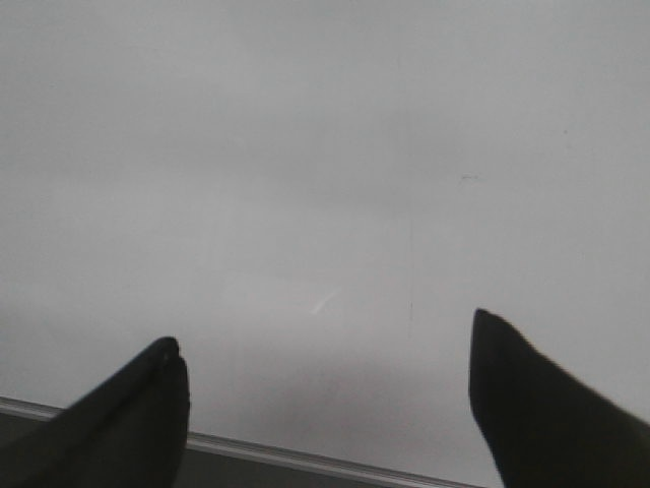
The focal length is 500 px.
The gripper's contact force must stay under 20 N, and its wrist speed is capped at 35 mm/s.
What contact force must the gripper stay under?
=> 20 N
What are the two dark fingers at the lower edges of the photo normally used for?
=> They are used to grip and hold objects.
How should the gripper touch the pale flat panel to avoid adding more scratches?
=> Lightly, without dragging the fingertips.
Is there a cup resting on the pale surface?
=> No, there is no cup on the pale surface.
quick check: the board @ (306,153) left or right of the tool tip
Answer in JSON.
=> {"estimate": "left"}
